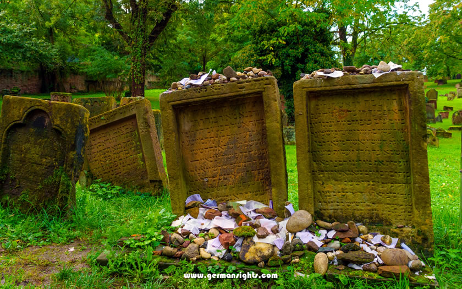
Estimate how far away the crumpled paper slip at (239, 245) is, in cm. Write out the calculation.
Opposite edges: (239, 237), (235, 251)
Physical size ≈ 13.8 cm
Size in the image = √((239 - 235)² + (251 - 237)²) = 15 px
Focal length ≈ 320 px
Distance = focal length × physical size / size in the image = 320 × 13.8 / 15 = 294.4 cm
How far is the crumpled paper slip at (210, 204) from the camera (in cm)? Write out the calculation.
Opposite edges: (202, 204), (217, 206)
Physical size ≈ 17.9 cm
Size in the image = √((217 - 202)² + (206 - 204)²) = 15 px
Distance = focal length × physical size / size in the image = 320 × 17.9 / 15 = 381.9 cm
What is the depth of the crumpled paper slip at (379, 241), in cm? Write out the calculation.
Opposite edges: (371, 239), (396, 245)
Physical size ≈ 23.7 cm
Size in the image = √((396 - 371)² + (245 - 239)²) = 26 px
Distance = focal length × physical size / size in the image = 320 × 23.7 / 26 = 291.7 cm
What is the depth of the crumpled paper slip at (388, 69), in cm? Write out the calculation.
Opposite edges: (372, 74), (401, 65)
Physical size ≈ 29.8 cm
Size in the image = √((401 - 372)² + (74 - 65)²) = 30 px
Distance = focal length × physical size / size in the image = 320 × 29.8 / 30 = 317.9 cm
